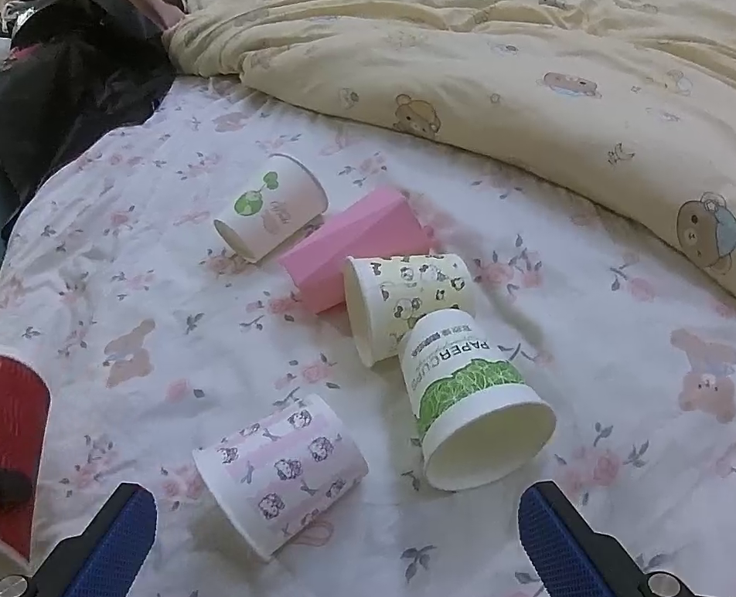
Operator: Depth to the floral sheet at (666, 538), please. No need to be exact.
Robot: It's roughly 188 millimetres from the lens.
Operator: Is the point at (475, 228) more in the foreground than the point at (366, 306)? True or false?
Robot: False.
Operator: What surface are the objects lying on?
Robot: They are lying on what looks like a bed, covered with a white floral sheet.
Operator: How far is the floral sheet at (666, 538) away from the pink cup at (356, 245)? No need to be exact.
Robot: About 261 millimetres.
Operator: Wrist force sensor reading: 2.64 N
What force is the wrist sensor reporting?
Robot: The wrist sensor is reporting a force of 2.64 N.
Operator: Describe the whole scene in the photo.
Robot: Several printed paper cups lie on their sides around a pink block on a white sheet with pink flowers and bears. A cream cover with cartoon bears is bunched up at the top right, and something black lies at the top left. Two blue gripper fingers reach in from the bottom of the view.
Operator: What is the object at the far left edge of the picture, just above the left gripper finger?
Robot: It is a red cup with a white rim, partly cut off by the edge of the picture.
